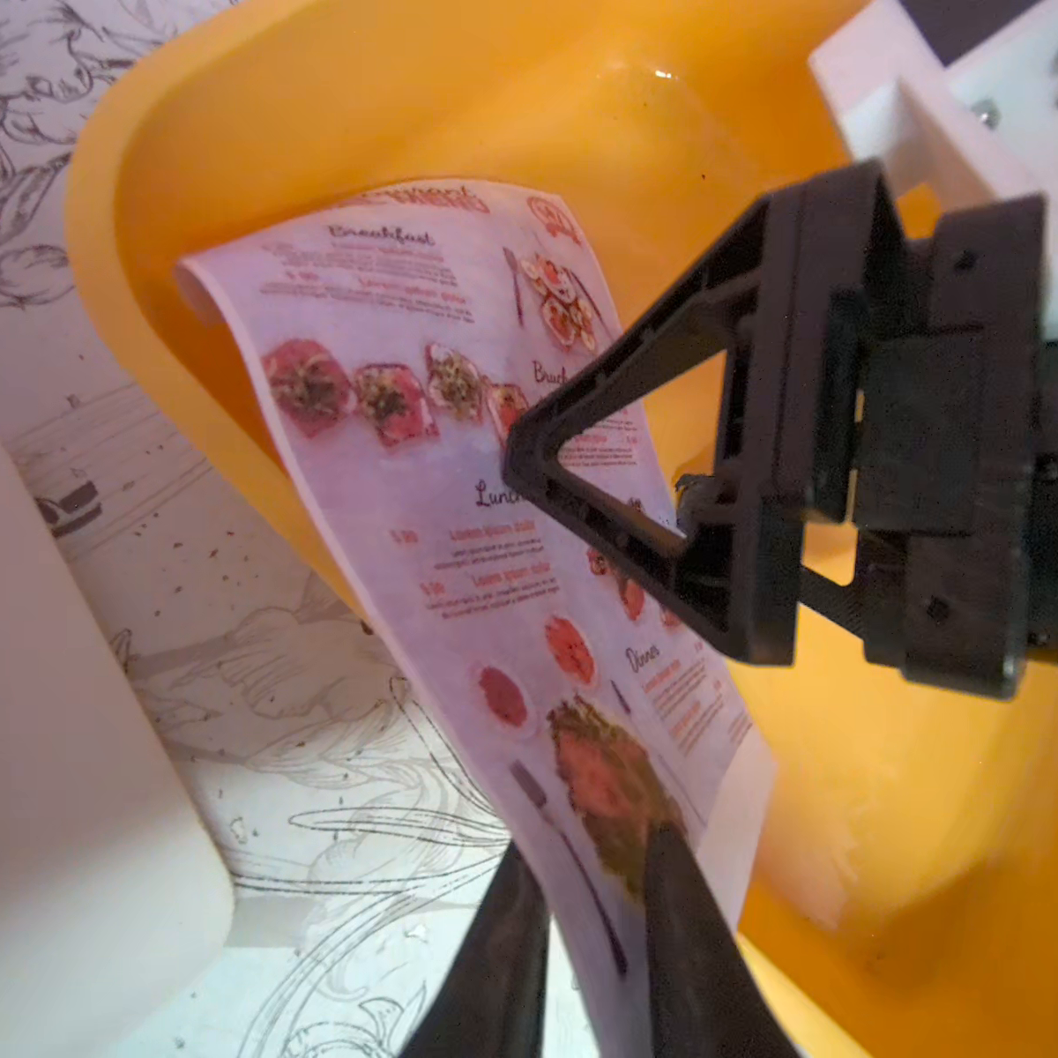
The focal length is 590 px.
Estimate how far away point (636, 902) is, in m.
0.089
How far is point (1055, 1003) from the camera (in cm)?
18.4
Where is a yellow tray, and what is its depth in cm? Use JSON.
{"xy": [975, 871], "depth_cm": 21.8}
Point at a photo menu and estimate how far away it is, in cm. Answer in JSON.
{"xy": [443, 512], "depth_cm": 12.2}
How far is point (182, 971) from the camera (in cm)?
14.7
